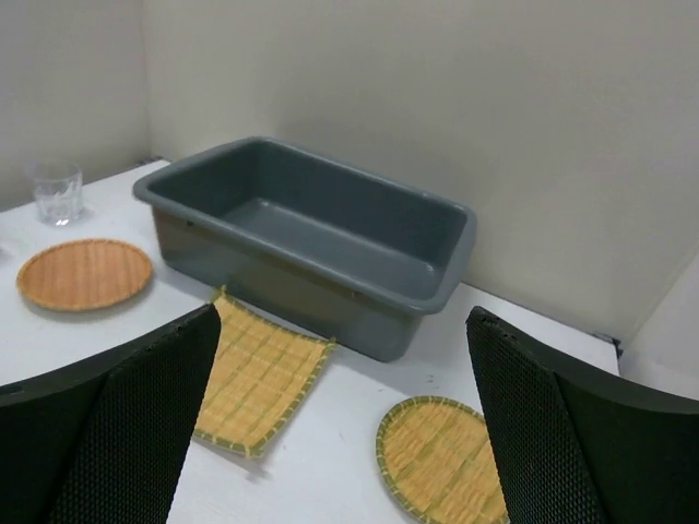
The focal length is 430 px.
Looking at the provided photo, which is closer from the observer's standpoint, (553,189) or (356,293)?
(356,293)

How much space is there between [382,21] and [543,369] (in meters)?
0.79

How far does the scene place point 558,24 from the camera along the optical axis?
2.089ft

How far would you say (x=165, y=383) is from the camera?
4.25 inches

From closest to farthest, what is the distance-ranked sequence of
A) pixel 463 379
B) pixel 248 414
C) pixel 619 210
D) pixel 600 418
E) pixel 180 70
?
pixel 600 418, pixel 248 414, pixel 463 379, pixel 619 210, pixel 180 70

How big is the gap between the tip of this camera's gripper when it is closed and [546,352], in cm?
7.0

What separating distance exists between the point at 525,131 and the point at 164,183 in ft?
2.00

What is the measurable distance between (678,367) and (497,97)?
49.8cm

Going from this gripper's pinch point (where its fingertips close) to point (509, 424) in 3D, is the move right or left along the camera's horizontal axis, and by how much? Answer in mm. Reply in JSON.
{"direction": "right", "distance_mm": 43}

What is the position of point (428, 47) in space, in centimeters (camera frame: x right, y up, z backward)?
(11.9, 36.2, -73.0)

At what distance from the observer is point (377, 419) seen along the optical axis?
557mm

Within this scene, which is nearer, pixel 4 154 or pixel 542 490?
pixel 542 490

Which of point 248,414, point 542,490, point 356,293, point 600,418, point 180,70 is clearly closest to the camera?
point 600,418

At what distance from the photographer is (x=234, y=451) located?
475 millimetres

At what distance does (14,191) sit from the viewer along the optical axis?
0.83m

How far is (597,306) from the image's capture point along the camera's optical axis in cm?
81.8

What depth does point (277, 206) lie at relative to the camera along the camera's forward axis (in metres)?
0.96

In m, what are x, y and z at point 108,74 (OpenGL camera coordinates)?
(-0.541, 0.398, -0.915)

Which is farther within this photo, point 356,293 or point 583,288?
point 583,288

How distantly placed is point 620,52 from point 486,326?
2.246ft

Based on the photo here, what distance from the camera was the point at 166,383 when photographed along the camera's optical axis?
10.9 cm

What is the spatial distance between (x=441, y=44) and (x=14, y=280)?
30.09 inches

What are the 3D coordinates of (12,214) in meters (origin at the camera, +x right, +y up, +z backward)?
(-0.612, 0.079, -0.748)

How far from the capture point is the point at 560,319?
0.86 meters

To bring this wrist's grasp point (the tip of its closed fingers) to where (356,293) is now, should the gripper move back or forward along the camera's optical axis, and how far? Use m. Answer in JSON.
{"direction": "forward", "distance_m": 0.434}

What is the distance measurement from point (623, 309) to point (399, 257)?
434mm

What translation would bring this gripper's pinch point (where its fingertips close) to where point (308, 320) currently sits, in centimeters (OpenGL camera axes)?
(-7.2, -7.6, -51.3)
